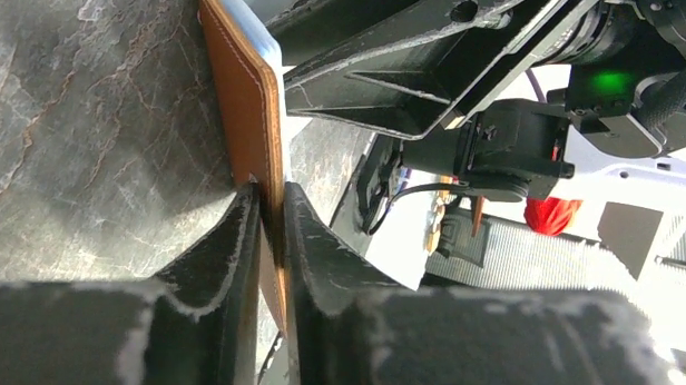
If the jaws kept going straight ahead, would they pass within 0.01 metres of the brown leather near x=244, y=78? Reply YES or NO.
NO
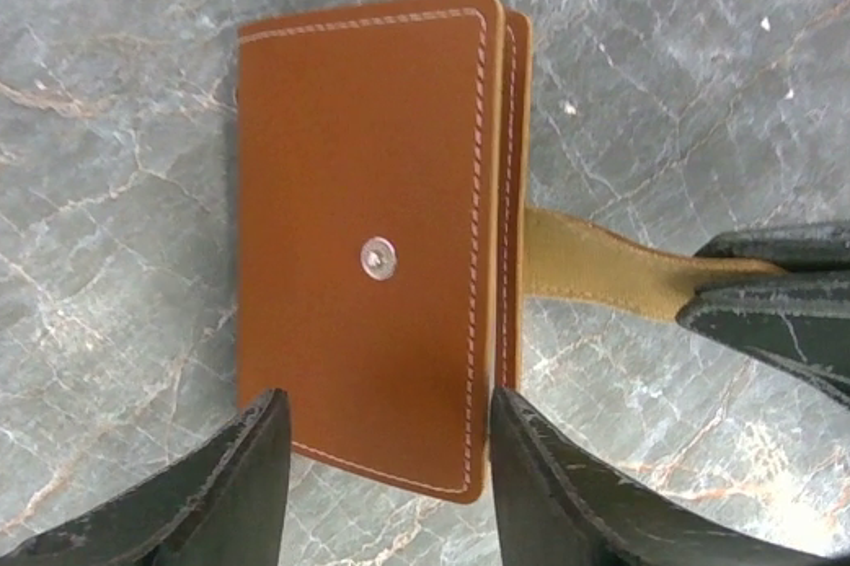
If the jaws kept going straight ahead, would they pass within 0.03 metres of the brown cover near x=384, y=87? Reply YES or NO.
NO
